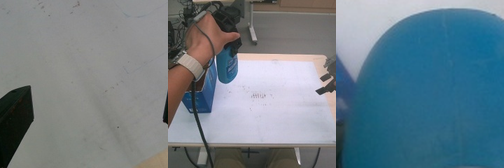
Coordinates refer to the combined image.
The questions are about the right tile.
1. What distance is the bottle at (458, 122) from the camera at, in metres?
roughly 0.072 m
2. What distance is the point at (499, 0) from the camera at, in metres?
roughly 0.416 m
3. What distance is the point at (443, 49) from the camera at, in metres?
roughly 0.084 m
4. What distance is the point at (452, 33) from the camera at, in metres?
roughly 0.088 m
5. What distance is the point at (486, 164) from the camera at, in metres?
roughly 0.066 m
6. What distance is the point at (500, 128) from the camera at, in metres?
roughly 0.072 m
